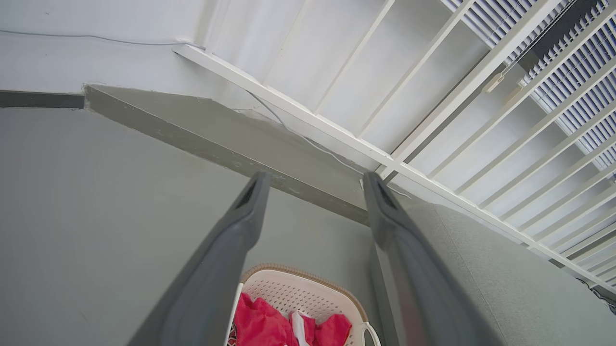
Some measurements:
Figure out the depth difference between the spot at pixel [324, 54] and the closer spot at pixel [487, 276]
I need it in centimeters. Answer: 44.9
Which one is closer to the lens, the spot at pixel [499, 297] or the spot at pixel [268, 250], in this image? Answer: spot at pixel [499, 297]
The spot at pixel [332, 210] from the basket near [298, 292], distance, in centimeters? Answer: 42.6
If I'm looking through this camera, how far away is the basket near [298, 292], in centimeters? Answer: 50.0
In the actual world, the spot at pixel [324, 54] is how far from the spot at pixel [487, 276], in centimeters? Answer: 86.9
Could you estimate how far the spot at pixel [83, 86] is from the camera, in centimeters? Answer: 60.2
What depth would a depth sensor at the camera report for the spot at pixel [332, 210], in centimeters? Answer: 89.8
